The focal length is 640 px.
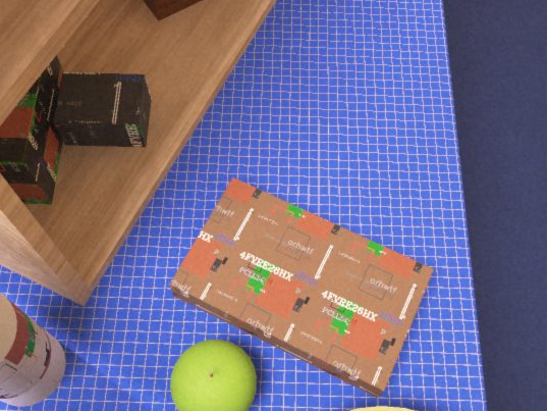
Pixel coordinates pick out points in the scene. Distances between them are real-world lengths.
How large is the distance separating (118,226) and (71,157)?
84 millimetres

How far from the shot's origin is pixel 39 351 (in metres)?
0.45

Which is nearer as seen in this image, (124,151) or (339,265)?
(339,265)

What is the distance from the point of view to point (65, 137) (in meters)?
0.57

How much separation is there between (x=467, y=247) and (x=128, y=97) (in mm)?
326

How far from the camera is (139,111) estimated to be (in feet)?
1.81

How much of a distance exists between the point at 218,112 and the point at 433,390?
0.32 meters

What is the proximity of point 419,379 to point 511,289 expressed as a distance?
0.79m

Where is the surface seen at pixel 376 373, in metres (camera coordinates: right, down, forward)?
(0.078, 0.127, 0.481)

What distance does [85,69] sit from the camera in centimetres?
61.9

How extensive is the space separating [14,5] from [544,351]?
111.1 centimetres

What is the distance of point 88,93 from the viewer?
1.835 ft

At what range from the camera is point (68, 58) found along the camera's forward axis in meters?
0.62

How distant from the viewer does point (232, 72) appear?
63.8 cm

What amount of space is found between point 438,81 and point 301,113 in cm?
14.5

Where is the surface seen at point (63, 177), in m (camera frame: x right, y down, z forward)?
(-0.187, -0.024, 0.568)

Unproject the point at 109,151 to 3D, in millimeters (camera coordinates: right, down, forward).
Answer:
(-149, -49, 581)

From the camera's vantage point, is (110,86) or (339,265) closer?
(339,265)

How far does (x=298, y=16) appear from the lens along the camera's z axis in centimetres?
67.1

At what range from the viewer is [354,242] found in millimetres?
526
